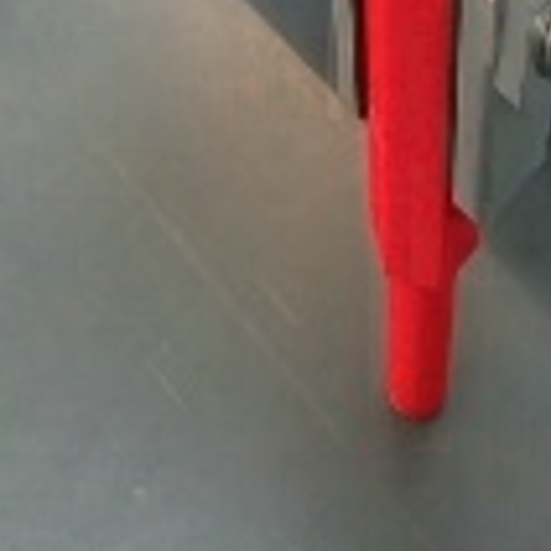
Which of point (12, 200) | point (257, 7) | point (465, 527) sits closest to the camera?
point (465, 527)

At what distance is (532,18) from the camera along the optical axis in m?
0.110

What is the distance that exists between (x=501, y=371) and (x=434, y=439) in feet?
0.074

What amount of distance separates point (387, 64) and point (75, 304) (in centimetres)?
11.5

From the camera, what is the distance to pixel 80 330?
0.708 feet

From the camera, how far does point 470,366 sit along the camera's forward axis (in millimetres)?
201

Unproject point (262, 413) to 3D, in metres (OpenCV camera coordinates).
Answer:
(-0.003, 0.025, 0.201)

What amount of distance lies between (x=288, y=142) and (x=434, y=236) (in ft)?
0.283

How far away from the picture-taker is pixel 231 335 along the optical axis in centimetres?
21.1

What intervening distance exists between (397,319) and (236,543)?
0.053 m

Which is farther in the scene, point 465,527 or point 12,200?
point 12,200

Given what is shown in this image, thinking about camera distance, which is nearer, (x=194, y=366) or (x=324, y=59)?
(x=194, y=366)

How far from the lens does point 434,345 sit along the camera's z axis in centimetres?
18.2

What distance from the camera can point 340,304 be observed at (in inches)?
8.34

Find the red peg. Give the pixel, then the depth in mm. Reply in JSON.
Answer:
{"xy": [413, 220], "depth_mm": 156}

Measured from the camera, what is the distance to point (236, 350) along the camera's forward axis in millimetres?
209

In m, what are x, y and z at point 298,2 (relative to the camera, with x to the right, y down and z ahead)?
(0.008, -0.065, 0.258)

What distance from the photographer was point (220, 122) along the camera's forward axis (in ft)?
0.790
